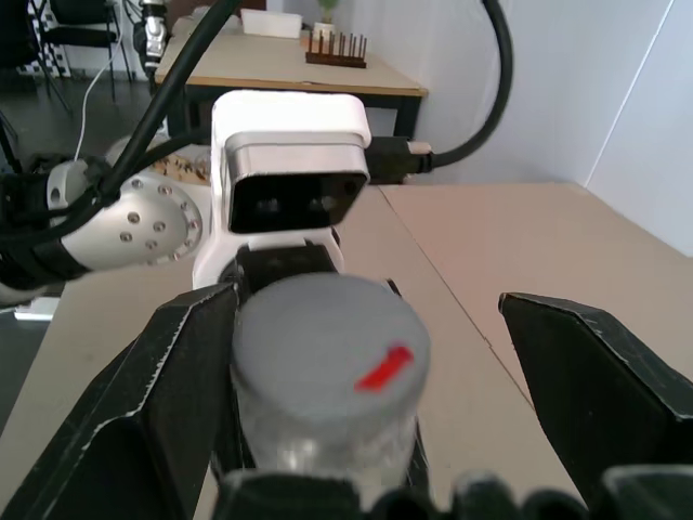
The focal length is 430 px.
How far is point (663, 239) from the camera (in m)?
0.667
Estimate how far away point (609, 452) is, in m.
0.067
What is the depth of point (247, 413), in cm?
9.5
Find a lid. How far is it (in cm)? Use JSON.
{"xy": [330, 347], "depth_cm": 9.6}
